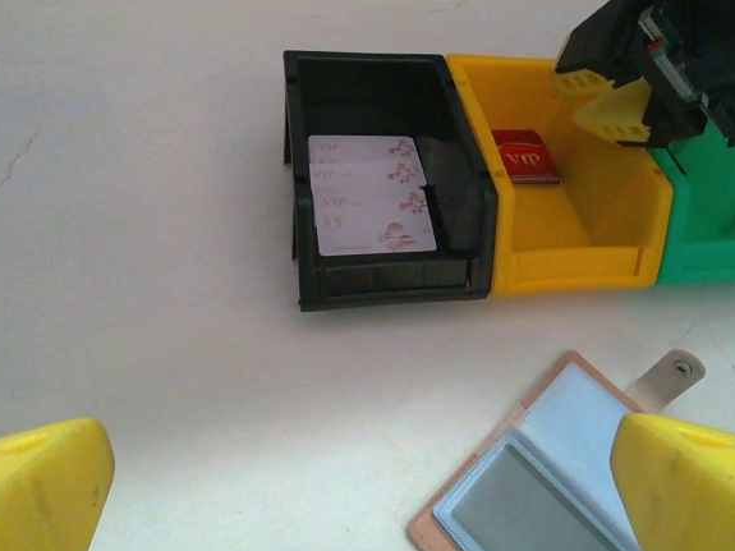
In image coordinates, the yellow plastic bin at <591, 230> lies on the following side of the gripper: right.
Horizontal move in the image needed to bring the card to the yellow plastic bin at <591, 230>: right.
